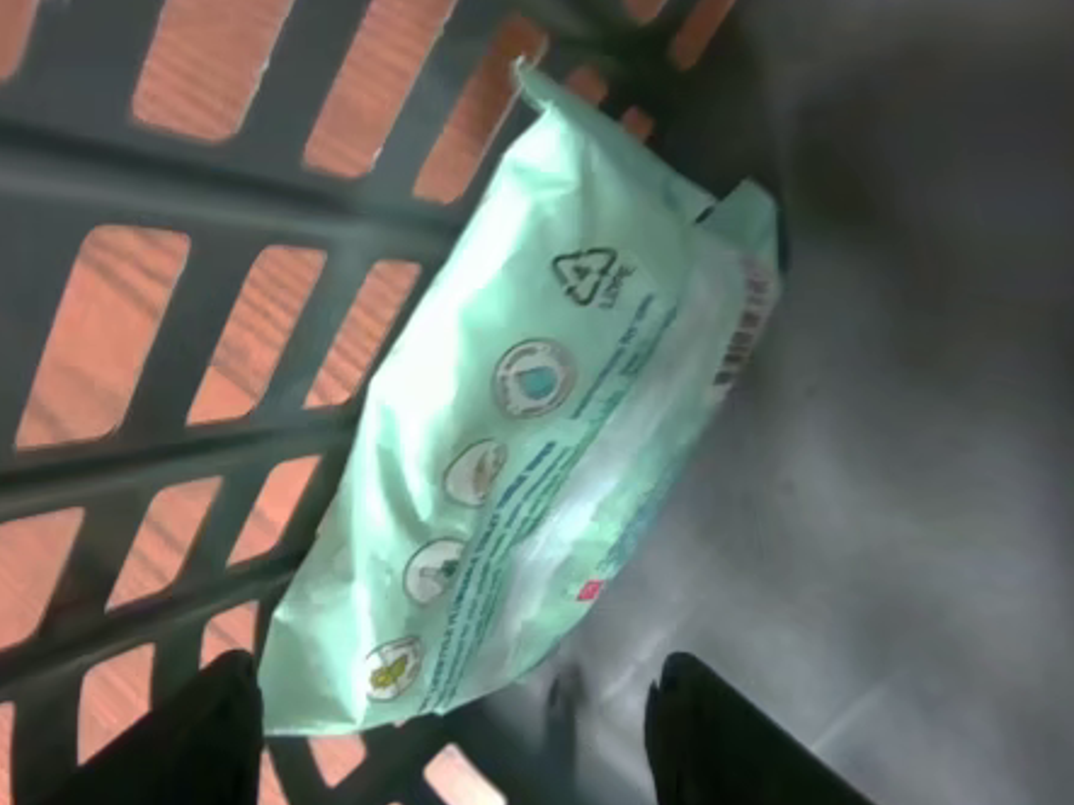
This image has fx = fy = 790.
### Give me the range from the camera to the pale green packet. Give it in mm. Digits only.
121

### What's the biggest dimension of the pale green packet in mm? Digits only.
103

